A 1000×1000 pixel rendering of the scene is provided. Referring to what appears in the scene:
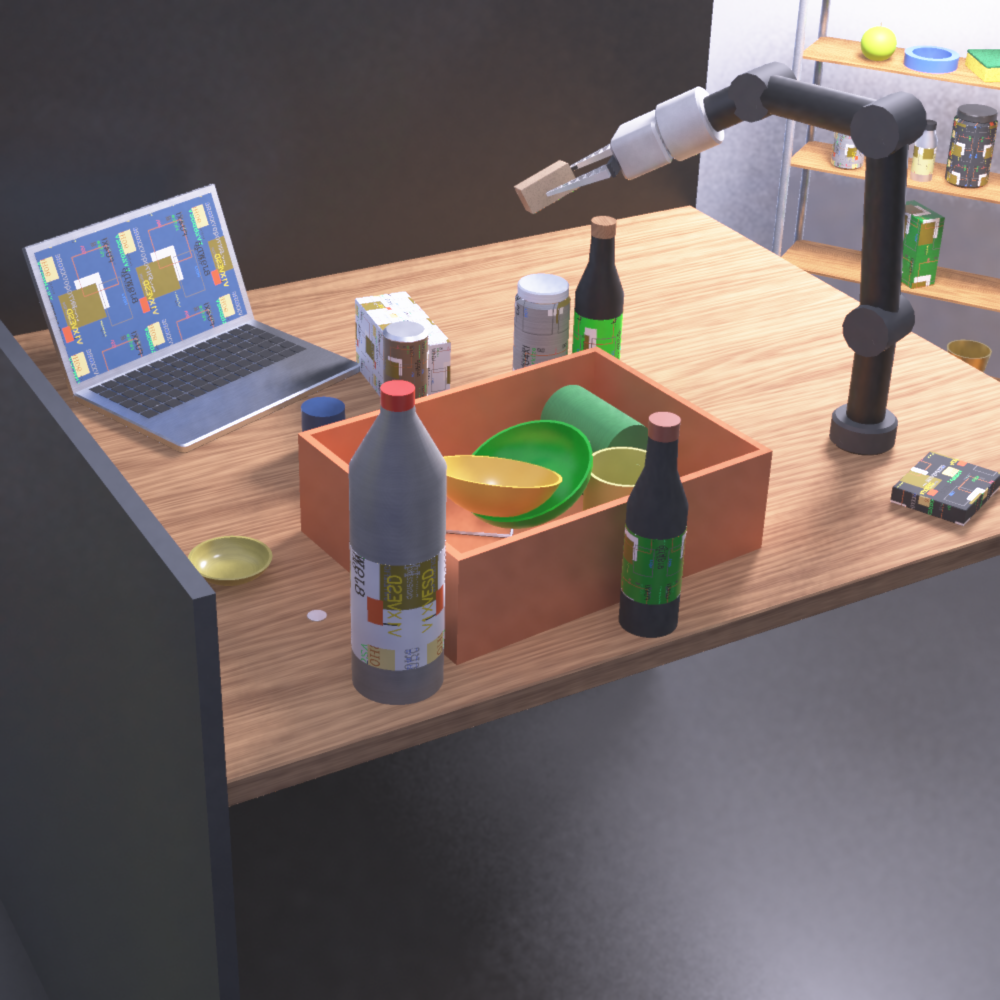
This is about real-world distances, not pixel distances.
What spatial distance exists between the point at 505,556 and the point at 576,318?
0.554 metres

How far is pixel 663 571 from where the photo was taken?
178.2 cm

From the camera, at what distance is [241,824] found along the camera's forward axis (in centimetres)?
288.2

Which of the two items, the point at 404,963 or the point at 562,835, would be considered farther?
the point at 562,835

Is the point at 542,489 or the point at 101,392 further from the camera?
the point at 101,392

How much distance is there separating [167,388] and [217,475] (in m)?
0.209

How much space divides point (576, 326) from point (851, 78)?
2048 mm

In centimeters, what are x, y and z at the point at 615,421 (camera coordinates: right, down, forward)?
(12.6, -8.6, 199.0)

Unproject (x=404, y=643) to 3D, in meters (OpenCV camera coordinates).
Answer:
(-0.088, 0.132, 1.678)

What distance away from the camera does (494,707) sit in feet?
5.694

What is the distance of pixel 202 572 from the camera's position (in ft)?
6.199

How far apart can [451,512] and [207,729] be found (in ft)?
1.746

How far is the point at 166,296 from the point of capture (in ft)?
7.604

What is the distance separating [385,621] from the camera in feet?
5.465

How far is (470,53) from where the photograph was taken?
8.320 ft

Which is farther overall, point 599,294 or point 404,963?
point 404,963

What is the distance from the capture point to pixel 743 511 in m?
1.930
